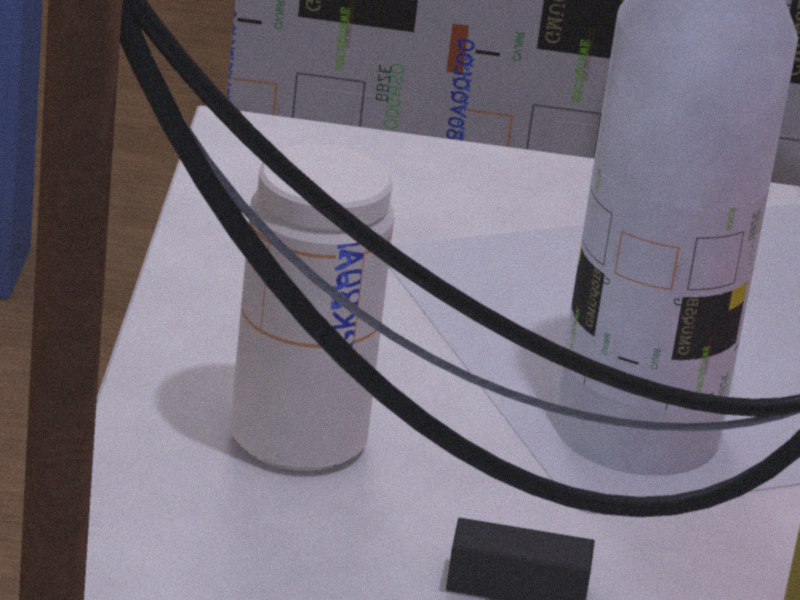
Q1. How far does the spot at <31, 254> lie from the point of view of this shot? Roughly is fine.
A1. 10ft.

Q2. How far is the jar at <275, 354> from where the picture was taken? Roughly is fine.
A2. 5ft.

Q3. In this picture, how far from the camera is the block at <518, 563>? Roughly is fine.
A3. 4ft.

